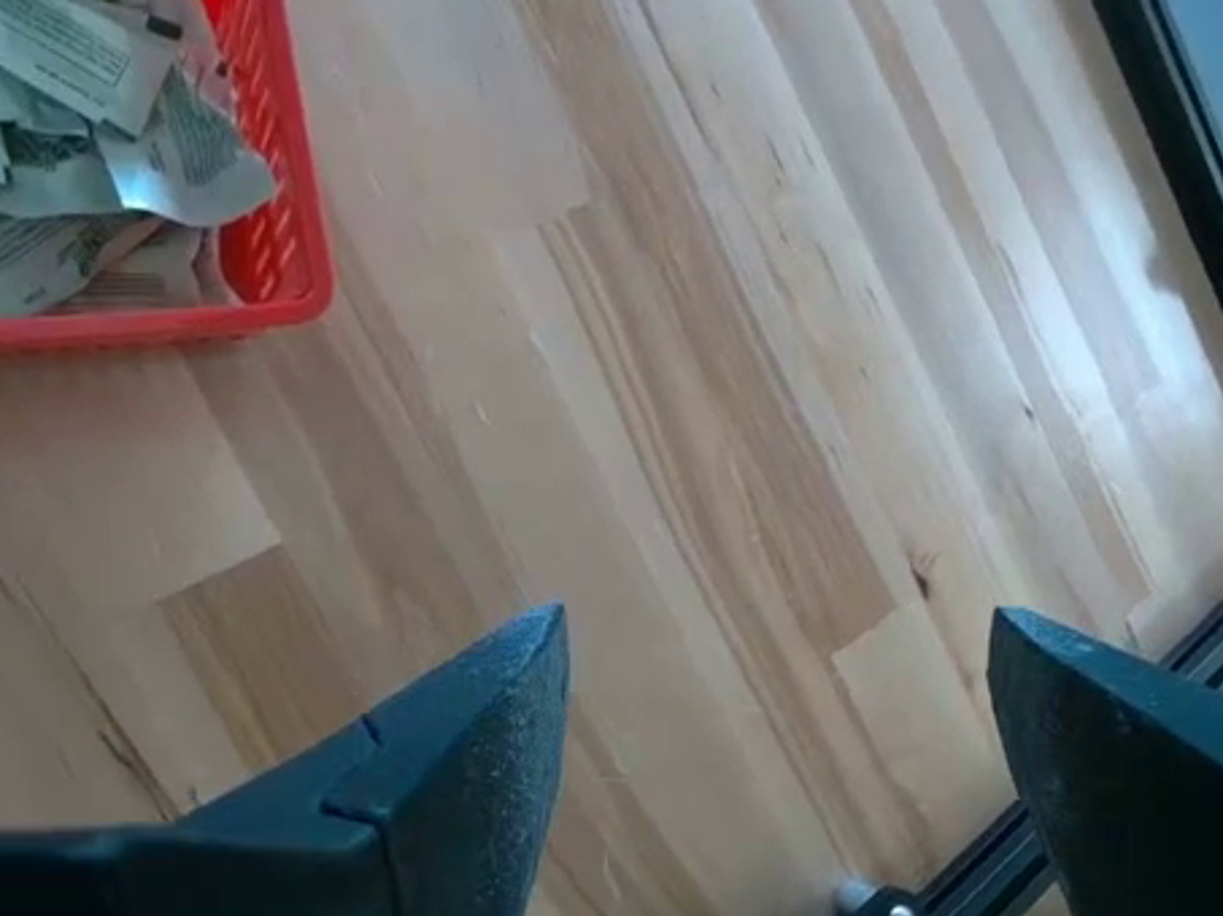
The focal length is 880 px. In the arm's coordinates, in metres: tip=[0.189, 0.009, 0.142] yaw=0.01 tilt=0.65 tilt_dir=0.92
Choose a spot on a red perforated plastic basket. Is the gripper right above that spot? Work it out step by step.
Red perforated plastic basket: pixel (276, 260)
Spot straight below the gripper: (514, 623)
Error right in the picture ≈ -0.066 m
Error up in the picture ≈ 0.086 m
Picture right, in the arm's axes = (cos(yaw), sin(yaw)) = (cos(0.01), sin(0.01)) = (1.000, 0.010)
Picture up, in the arm's axes = (-sin(yaw), cos(yaw)) = (-0.010, 1.000)
Move = error right × picture right + error up × picture up = -0.066 × (1.000, 0.010) + 0.086 × (-0.010, 1.000) = (-0.067, 0.085) m
Target = tip + move = (0.189, 0.009) + (-0.067, 0.085) = (0.122, 0.094) m
Distance to move = √((-0.067)² + 0.085²) = 0.108 m
Lined up (within 0.02 m)? 0.108 ≥ 0.02, so no
